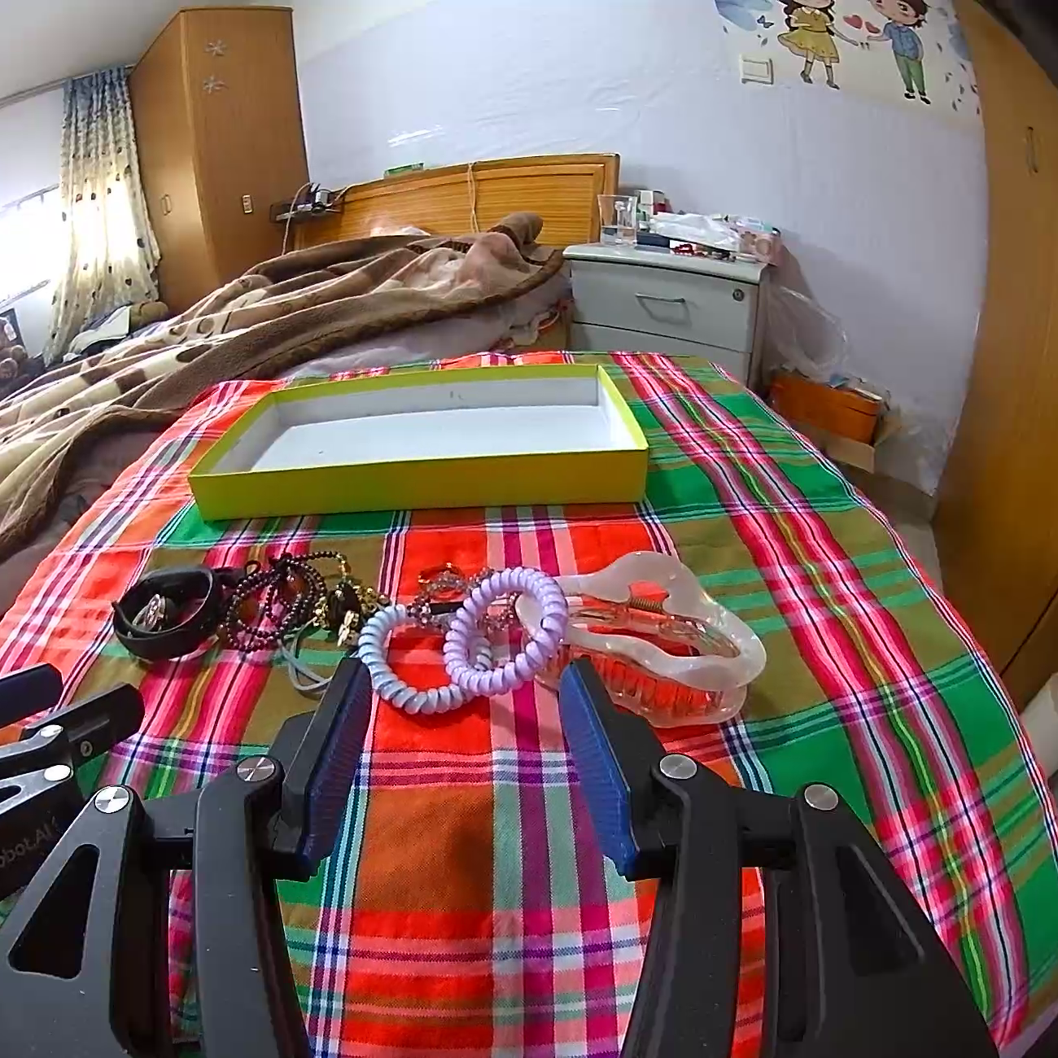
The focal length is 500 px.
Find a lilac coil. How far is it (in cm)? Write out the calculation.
Pixel: (463, 666)
Opposite edges: (454, 684), (554, 581)
Apparent span = √((554 - 454)² + (684 - 581)²) = 144 px
Real span ≈ 5.0 cm
Distance = focal length · real span / apparent span = 500 · 5.0 / 144 = 17.4 cm
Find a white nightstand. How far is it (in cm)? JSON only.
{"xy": [635, 299], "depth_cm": 85.2}
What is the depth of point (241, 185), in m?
1.54
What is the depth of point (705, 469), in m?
0.29
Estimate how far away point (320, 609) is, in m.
0.21
